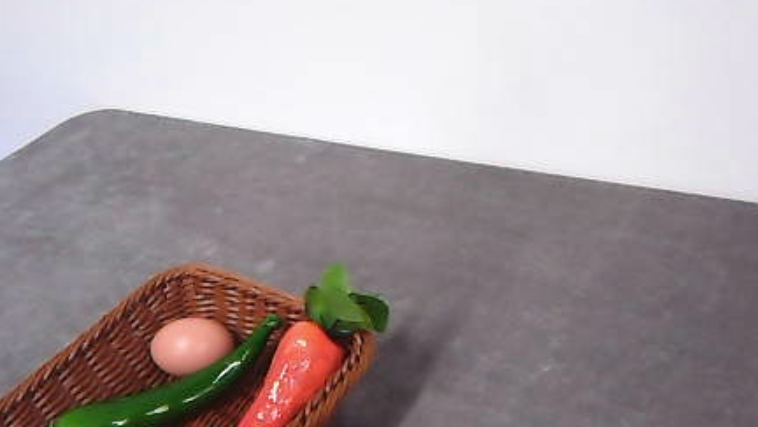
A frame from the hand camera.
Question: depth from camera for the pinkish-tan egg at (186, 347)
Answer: 53.3 cm

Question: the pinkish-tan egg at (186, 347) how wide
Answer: 5.2 cm

